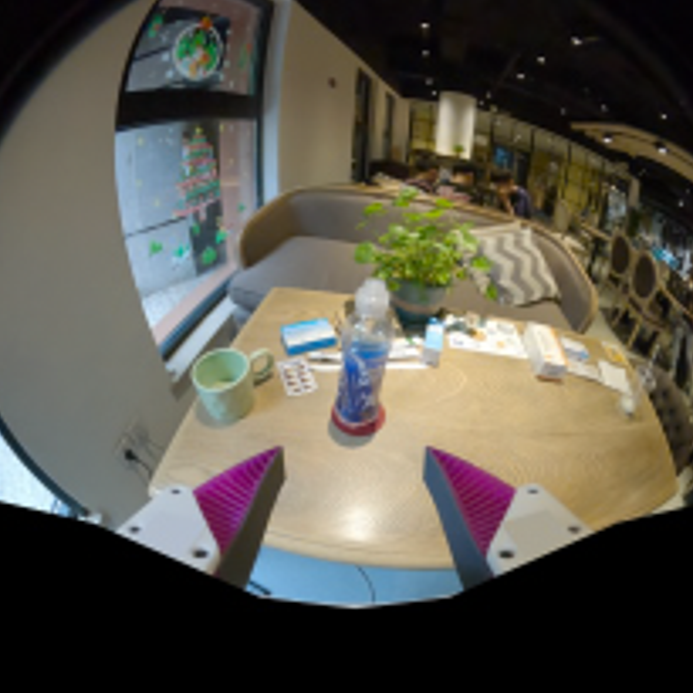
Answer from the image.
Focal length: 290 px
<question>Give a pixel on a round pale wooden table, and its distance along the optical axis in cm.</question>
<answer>(485,437), 45.0 cm</answer>
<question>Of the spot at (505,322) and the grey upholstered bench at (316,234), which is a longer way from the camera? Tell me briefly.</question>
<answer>The grey upholstered bench at (316,234), I'd say.</answer>
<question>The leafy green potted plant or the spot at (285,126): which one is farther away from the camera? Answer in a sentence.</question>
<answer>The spot at (285,126) sits farther back.</answer>
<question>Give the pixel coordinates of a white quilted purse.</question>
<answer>I can't find the white quilted purse in this picture.</answer>
